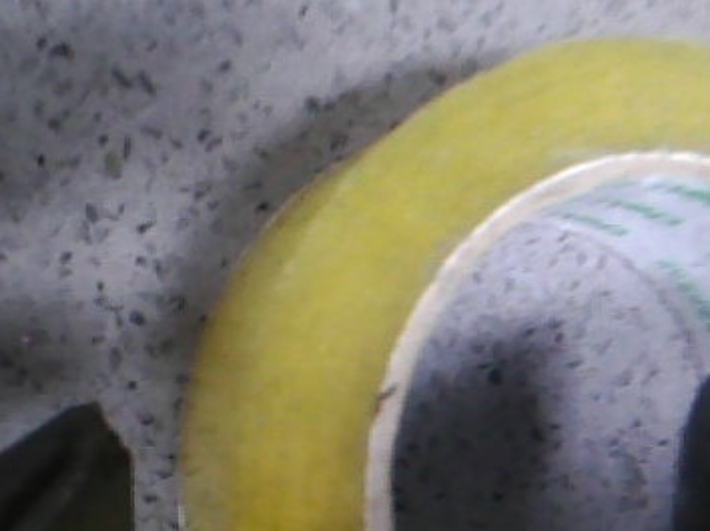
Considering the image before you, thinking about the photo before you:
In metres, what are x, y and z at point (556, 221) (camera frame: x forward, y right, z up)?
(0.163, 0.034, 0.007)

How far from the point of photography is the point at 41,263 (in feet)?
0.472

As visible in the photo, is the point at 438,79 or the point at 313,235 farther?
the point at 438,79

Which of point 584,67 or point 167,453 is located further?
point 167,453

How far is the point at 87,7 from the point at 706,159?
0.299 feet

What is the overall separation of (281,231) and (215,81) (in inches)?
1.38

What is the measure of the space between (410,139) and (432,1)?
6.3cm

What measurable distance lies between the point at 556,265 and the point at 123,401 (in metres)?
0.073

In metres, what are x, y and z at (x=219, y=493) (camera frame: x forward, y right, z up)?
(0.101, -0.014, -0.023)

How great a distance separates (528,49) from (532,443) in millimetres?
67

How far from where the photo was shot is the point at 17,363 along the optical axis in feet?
0.465

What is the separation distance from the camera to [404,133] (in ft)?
0.356

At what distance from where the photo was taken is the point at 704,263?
0.147m

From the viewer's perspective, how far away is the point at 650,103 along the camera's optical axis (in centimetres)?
11.7

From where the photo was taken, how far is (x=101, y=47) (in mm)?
149

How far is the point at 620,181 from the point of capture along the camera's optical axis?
11.8cm

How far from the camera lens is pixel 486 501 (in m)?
0.157

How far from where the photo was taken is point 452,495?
155 mm

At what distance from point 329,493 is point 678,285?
3.26 inches

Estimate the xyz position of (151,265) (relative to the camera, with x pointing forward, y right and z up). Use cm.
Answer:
(14.7, -3.0, 0.0)

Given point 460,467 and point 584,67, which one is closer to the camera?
point 584,67
